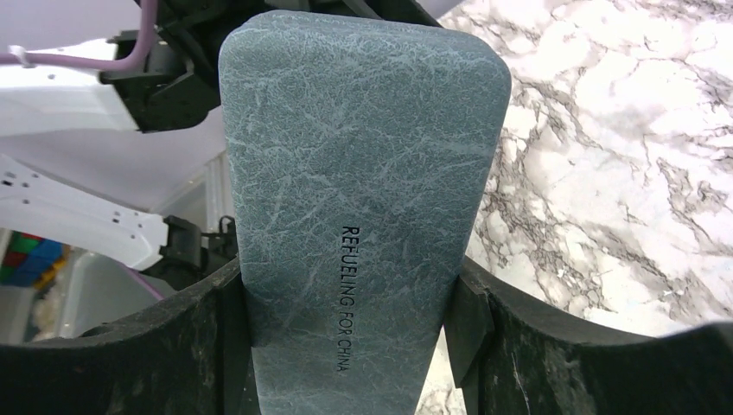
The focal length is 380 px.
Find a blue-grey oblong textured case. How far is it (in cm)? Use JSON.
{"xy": [365, 101], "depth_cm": 8.2}
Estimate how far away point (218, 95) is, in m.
0.30
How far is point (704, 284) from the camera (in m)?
0.32
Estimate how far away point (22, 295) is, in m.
2.08
